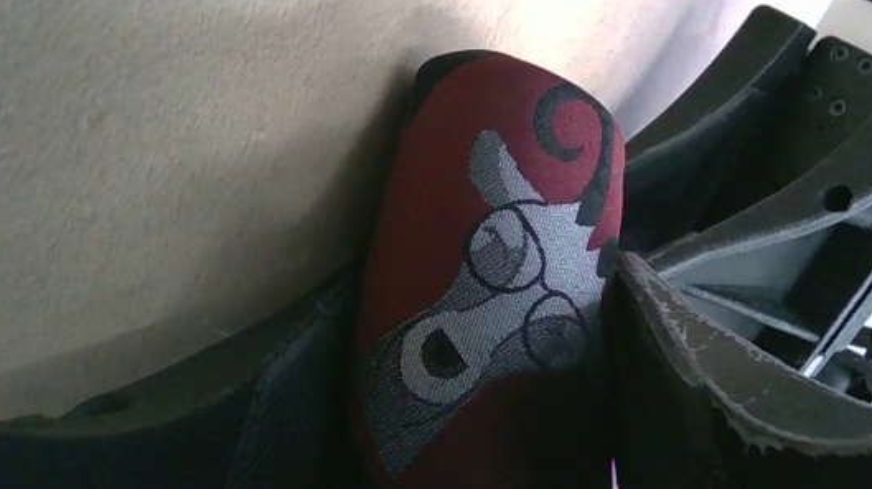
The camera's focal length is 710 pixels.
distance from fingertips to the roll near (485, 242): 38 mm
